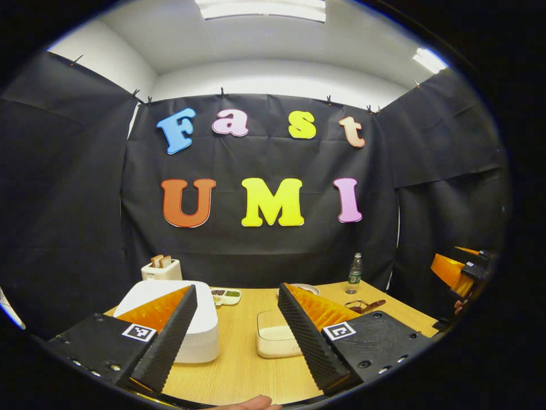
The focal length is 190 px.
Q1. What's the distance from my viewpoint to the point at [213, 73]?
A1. 145.5 centimeters.

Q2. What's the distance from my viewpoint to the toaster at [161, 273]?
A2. 57.0 centimeters.

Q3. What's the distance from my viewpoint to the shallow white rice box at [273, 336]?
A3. 40.6 centimeters.

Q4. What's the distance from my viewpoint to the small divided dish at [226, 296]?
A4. 71.6 centimeters.

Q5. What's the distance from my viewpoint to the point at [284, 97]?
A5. 113.1 centimeters.

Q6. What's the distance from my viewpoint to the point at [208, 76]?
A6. 143.9 centimeters.

